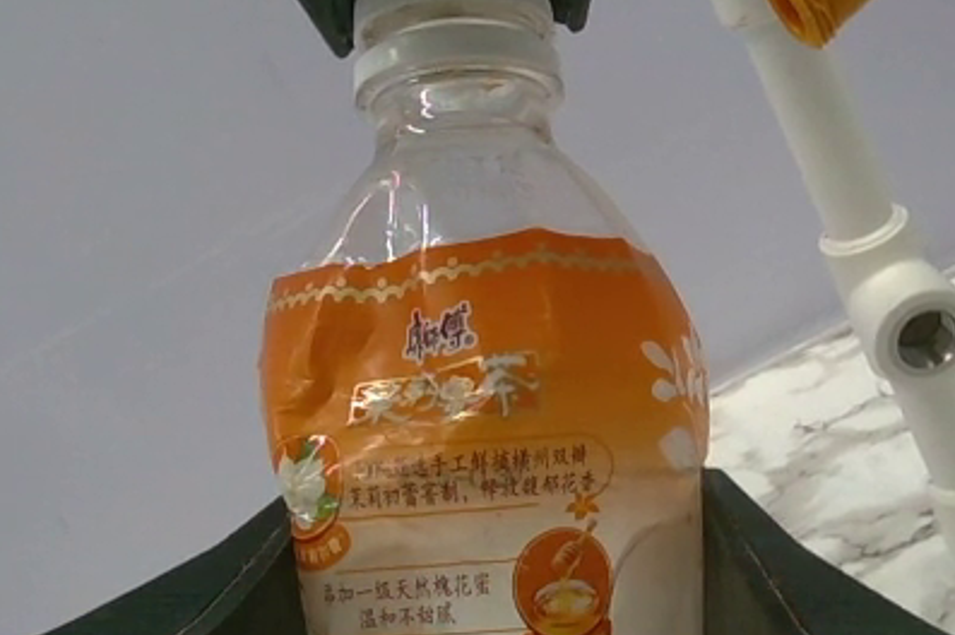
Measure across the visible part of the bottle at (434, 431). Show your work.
Real size ≈ 5.5 cm
Endpoints: (271, 433), (706, 428)
Size in pixels = √((706 − 271)² + (433 − 428)²) = 435 px
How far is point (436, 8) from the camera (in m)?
0.122
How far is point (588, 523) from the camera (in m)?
0.106
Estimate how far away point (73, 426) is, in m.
0.637
